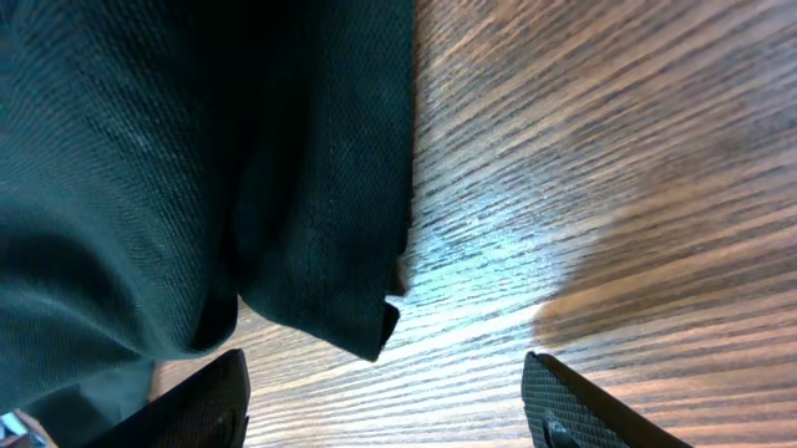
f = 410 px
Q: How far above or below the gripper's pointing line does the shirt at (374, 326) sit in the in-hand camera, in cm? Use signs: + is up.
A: +0.4
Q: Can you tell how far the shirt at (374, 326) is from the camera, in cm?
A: 10.3
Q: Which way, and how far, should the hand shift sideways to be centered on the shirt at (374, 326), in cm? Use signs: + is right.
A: -0.5
